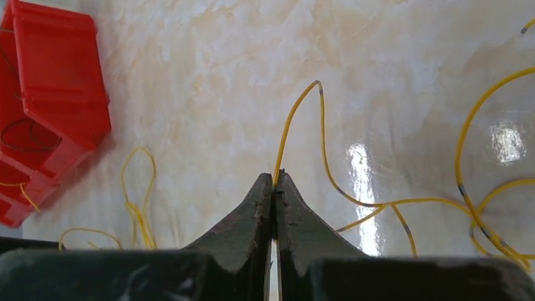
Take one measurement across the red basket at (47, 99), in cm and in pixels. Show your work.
Actual size ≈ 22.3 cm
Opposite edges: (48, 7), (48, 195)
Size in pixels = 195 - 7 = 188 px
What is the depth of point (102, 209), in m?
0.408
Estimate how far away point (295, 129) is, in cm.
21.3
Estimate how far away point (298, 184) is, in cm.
21.1
